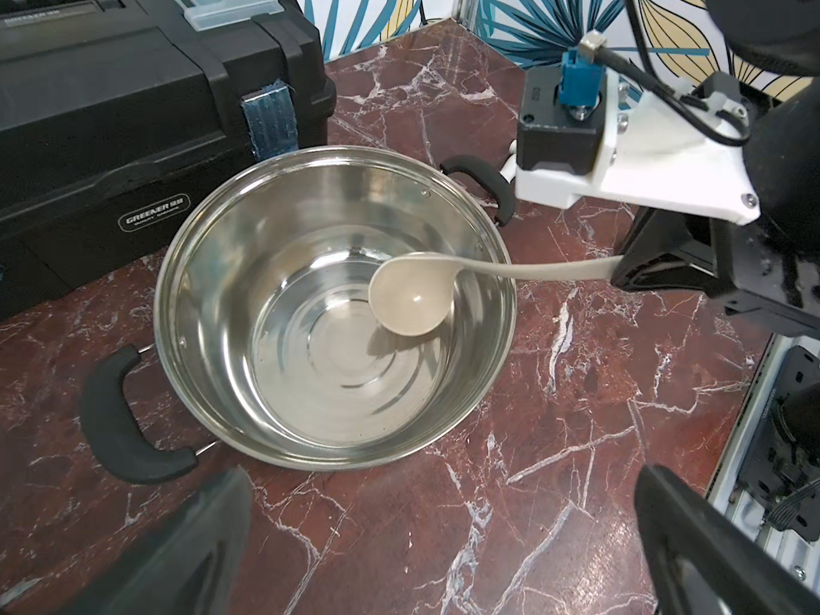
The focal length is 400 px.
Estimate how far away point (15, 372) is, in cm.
33.9
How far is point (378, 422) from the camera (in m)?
0.363
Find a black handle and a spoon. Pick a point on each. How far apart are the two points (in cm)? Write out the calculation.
Black handle: pixel (127, 454), depth: about 21.4 cm
Spoon: pixel (412, 283), depth: about 38.6 cm
Difference across the image: about 15.7 cm
Depth difference = 38.6 - 21.4 = 17.2 cm
Total distance = sqrt(difference across the image^2 + depth difference^2) = sqrt(15.7^2 + 17.2^2) = 23.3 cm
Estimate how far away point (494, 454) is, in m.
0.367
